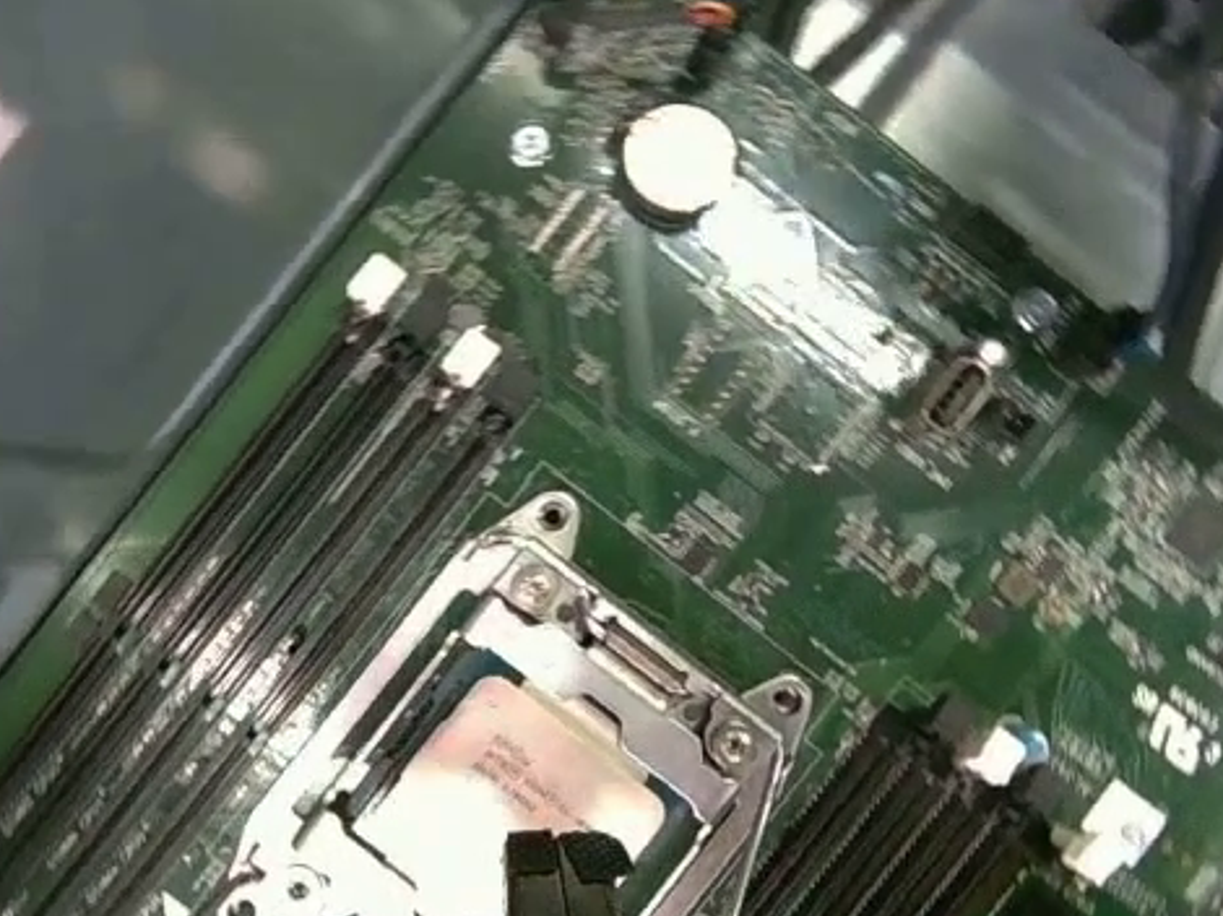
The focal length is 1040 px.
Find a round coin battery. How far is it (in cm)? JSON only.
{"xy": [677, 157], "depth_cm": 18.9}
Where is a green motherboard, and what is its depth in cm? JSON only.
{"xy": [841, 368], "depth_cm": 19.5}
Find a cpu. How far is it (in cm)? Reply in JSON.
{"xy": [480, 787], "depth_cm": 18.5}
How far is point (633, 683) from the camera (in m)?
0.188
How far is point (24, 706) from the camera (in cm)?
19.1
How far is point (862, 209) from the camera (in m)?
0.195
